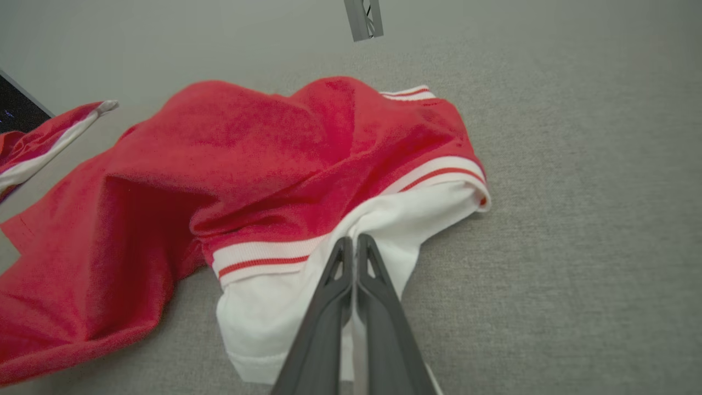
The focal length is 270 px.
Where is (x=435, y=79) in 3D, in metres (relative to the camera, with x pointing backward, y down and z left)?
(-0.222, -0.114, -0.070)

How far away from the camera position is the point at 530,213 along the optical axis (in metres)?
0.133

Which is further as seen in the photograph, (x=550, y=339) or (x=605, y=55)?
(x=605, y=55)

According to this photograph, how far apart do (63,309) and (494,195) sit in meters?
0.223

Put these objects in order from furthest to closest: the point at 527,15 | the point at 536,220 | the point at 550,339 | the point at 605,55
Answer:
the point at 527,15 > the point at 605,55 > the point at 536,220 > the point at 550,339

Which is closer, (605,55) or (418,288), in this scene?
(418,288)

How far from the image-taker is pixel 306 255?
13.0 centimetres

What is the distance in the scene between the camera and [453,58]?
0.238m

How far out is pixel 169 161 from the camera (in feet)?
0.361

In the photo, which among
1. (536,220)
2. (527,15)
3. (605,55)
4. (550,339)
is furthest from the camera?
(527,15)

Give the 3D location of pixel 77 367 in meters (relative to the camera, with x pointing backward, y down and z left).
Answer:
(-0.151, 0.089, 0.162)

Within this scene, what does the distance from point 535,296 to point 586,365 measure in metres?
0.029

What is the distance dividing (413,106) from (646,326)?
136mm

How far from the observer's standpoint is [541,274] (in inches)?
4.58

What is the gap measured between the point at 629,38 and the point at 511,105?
139 millimetres

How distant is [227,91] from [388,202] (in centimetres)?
8.7

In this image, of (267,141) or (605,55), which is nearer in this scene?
(267,141)

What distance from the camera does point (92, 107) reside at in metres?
0.458

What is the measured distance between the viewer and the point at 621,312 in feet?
0.336

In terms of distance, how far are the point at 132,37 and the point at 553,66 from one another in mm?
853

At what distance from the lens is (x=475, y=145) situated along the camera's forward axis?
6.55 inches

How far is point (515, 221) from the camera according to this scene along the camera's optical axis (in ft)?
0.433

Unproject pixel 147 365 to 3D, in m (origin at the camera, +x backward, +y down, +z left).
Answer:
(-0.140, 0.079, 0.109)
